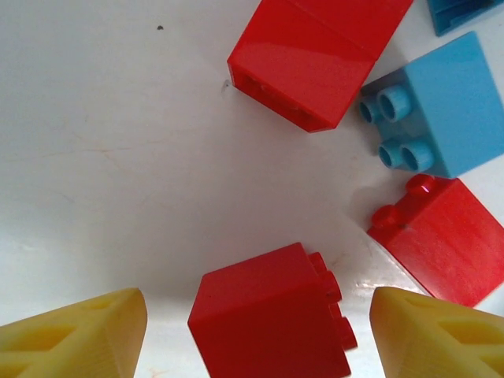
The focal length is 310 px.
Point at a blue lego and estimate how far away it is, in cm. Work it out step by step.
Location: (436, 112)
Endpoints: (411, 62), (465, 171)
Size in the image = √((465 − 411)² + (171 − 62)²) = 122 px
Physical size ≈ 3.1 cm
Distance from the camera = focal length × physical size / size in the image = 310 × 3.1 / 122 = 7.9 cm
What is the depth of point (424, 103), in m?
0.08
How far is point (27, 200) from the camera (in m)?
0.11
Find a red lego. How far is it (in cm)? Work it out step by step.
Location: (439, 232)
Endpoints: (412, 274), (481, 205)
Size in the image = √((481 − 412)² + (274 − 205)²) = 98 px
Physical size ≈ 3.1 cm
Distance from the camera = focal length × physical size / size in the image = 310 × 3.1 / 98 = 9.8 cm
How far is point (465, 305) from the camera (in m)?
0.10
